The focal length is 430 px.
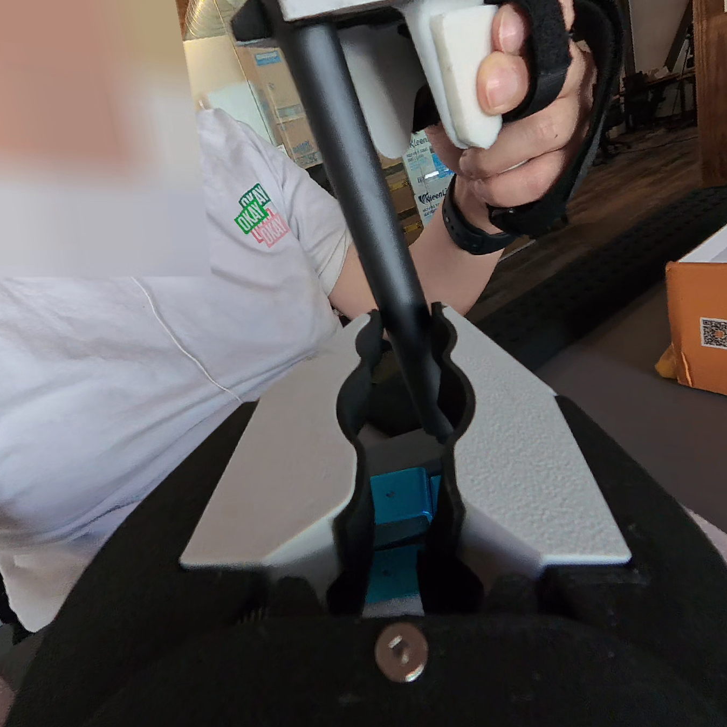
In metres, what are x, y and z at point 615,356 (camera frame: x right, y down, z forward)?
(0.200, -0.006, 0.321)

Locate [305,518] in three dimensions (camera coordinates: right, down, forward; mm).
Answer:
(-9, 24, 72)

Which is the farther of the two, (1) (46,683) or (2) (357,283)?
(2) (357,283)

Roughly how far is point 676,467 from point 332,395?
0.214 m

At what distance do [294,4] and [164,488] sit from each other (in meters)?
0.110

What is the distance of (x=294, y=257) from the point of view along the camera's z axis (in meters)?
0.441

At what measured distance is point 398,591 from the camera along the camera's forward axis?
19.1cm

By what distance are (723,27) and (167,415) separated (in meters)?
2.666

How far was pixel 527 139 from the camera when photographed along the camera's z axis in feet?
0.562

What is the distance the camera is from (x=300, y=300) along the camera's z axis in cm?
44.1

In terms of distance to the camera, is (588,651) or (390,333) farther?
(390,333)

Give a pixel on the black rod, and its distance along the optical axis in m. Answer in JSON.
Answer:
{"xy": [356, 190], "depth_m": 0.125}

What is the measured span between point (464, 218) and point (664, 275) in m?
0.268

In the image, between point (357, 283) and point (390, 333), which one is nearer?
point (390, 333)

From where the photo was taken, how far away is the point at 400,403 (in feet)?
1.105

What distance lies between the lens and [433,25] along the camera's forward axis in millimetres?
119

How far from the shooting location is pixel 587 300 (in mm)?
374

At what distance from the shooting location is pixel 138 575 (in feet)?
0.219
